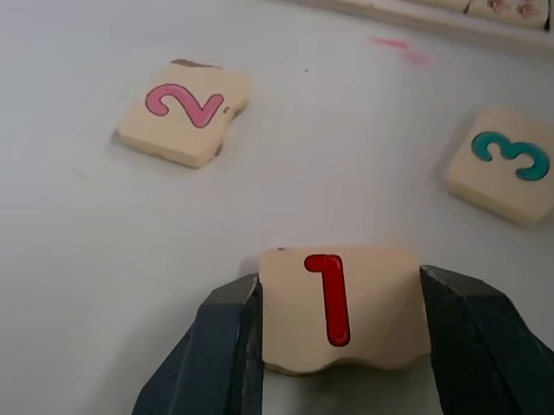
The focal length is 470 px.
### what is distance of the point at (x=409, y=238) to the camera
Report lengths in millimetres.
115 millimetres from the camera.

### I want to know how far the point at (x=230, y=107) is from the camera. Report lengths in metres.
0.135 metres, roughly.

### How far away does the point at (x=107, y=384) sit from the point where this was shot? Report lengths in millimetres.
The camera is 92 millimetres from the point at (x=107, y=384).

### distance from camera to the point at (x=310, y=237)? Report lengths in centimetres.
Its depth is about 11.4 centimetres.

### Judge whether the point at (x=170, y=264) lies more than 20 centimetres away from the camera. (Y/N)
N

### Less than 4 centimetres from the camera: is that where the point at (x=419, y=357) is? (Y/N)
N

